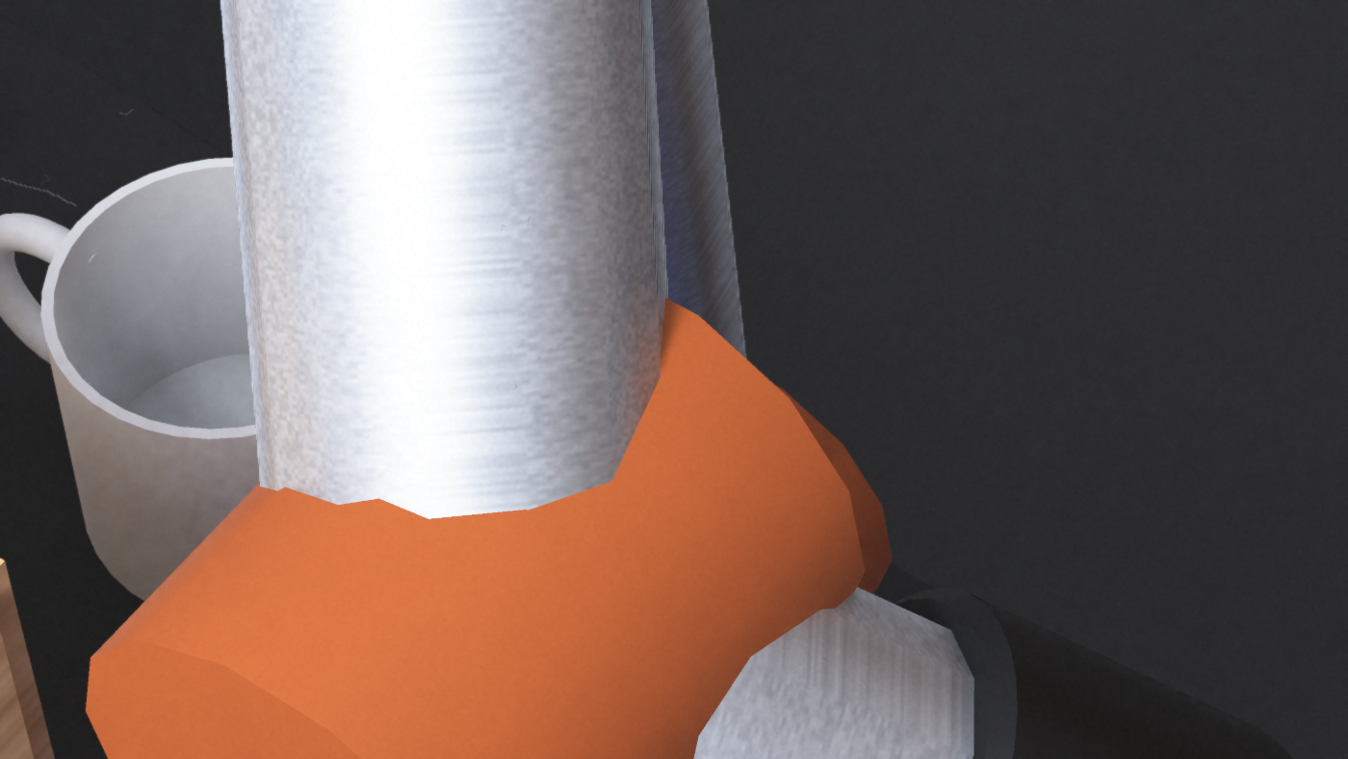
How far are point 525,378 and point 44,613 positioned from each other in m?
0.416

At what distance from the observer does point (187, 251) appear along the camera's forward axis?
85.2 centimetres

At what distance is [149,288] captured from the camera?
0.855m

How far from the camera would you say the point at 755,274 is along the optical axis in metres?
1.759

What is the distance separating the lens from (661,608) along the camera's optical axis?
46.3cm

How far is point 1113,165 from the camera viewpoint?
1813 mm

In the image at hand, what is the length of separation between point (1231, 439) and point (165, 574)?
37.96 inches

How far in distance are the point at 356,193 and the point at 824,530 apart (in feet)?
0.292

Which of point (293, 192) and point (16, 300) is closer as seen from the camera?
point (293, 192)

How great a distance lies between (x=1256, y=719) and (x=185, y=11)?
29.04 inches

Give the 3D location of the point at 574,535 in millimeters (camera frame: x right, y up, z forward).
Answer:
(-14, -22, 459)

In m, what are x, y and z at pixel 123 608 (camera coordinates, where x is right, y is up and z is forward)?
(-0.143, -0.059, 0.843)

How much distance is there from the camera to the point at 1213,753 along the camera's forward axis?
1.699 feet

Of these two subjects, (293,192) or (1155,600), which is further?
(1155,600)

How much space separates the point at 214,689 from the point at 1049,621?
47.37 inches

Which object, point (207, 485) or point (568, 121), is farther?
point (207, 485)

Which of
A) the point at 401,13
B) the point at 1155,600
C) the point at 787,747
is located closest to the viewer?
the point at 401,13

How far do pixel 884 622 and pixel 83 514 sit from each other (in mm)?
396

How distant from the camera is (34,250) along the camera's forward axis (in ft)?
2.722

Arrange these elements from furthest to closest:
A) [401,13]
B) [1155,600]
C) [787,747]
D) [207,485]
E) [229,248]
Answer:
1. [1155,600]
2. [229,248]
3. [207,485]
4. [787,747]
5. [401,13]

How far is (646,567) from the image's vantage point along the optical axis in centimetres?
46.2

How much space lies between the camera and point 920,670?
0.498m

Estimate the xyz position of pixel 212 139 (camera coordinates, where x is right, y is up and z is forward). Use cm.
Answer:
(-25.7, 13.4, 181.4)
